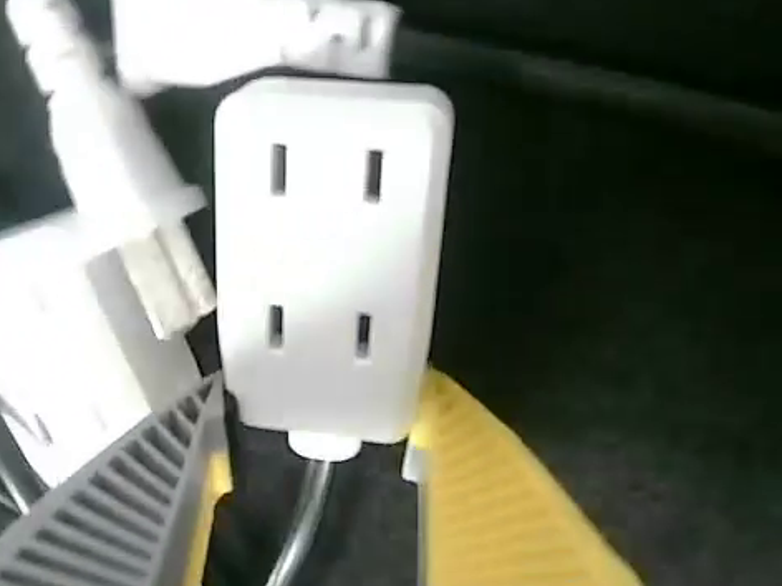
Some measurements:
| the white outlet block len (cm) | 5.9 |
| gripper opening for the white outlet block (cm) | 3.2 |
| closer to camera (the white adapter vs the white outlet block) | white outlet block |
